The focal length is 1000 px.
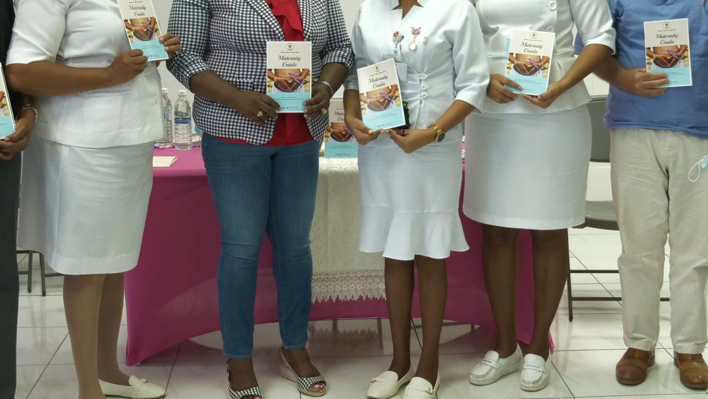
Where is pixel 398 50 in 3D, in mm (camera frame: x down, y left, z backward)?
(-472, -142, -3117)

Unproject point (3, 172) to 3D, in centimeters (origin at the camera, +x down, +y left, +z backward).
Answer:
(-8, 99, -286)

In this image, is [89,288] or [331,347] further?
[331,347]

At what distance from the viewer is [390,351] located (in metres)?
3.90

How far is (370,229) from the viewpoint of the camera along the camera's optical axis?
3.29 meters

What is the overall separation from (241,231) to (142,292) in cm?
66

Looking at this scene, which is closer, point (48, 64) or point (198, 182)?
point (48, 64)

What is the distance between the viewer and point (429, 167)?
3180 mm

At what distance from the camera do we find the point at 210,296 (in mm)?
3758

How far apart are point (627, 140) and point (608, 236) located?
8.79 feet

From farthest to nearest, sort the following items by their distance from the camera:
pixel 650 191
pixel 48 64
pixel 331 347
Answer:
pixel 331 347 → pixel 650 191 → pixel 48 64

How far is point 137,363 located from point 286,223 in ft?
3.09

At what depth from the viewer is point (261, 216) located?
10.6ft

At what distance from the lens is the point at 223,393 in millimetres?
3515

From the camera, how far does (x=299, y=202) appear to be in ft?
10.7

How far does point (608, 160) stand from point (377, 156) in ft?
5.81

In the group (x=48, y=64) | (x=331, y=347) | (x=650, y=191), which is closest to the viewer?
(x=48, y=64)

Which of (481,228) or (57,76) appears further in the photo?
(481,228)

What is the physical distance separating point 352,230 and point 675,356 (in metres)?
1.26

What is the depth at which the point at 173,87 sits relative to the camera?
637 cm

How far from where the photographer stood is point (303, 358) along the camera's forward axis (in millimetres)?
3527

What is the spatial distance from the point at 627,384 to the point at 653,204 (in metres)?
0.65

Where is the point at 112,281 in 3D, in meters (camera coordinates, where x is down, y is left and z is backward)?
(0.27, 0.80, -3.34)
